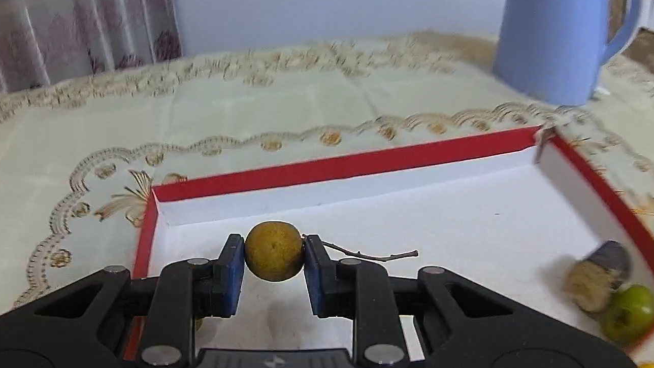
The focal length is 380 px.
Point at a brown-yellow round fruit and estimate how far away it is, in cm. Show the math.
Position in the image: (272, 244)
Edges: (273, 221), (273, 281)
Size in pixels = 281 - 221 = 60 px
Actual size ~ 2.2 cm
Distance from the camera = focal length * actual size / size in pixels = 380 * 2.2 / 60 = 13.9 cm
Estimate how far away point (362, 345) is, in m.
0.063
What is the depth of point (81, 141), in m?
0.368
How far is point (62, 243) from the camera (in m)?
0.249
